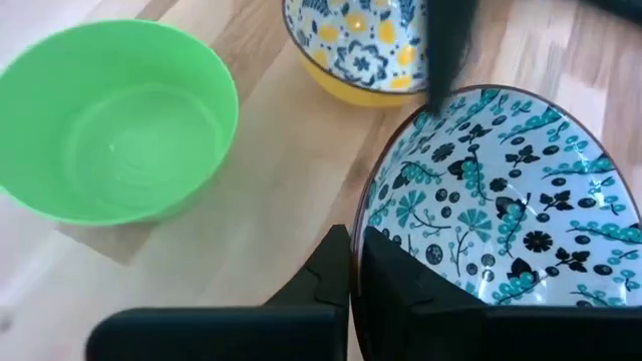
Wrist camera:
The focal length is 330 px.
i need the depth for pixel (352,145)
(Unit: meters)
0.229 meters
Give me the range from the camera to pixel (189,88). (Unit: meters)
0.213 meters
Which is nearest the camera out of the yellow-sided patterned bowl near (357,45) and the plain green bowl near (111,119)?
the plain green bowl
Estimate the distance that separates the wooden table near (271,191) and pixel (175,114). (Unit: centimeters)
8.1 centimeters
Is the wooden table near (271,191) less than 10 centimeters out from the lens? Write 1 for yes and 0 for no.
0
